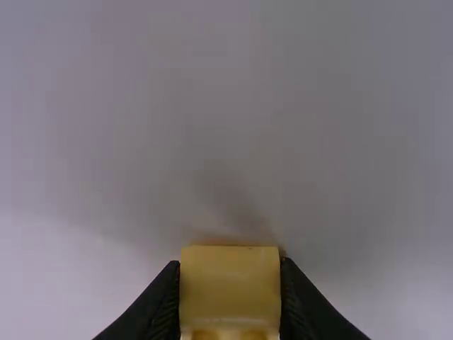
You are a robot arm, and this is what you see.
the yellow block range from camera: 3.1 inches.
